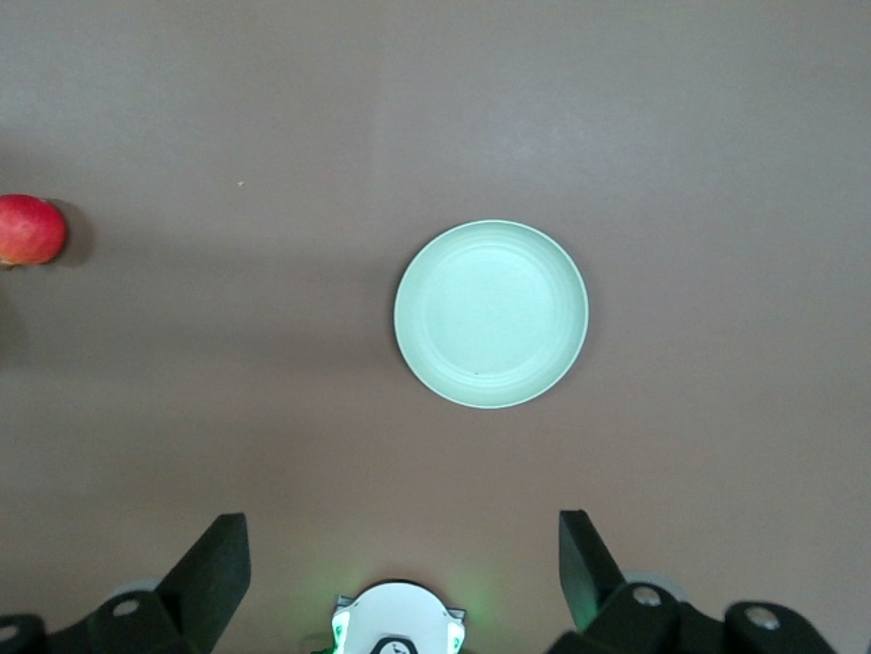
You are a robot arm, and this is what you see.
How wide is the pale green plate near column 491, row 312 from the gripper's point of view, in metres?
0.227 m.

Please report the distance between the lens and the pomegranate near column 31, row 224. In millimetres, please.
575 mm.

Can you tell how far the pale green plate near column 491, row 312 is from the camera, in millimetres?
635 mm.

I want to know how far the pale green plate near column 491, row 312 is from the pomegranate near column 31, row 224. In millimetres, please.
525 mm.

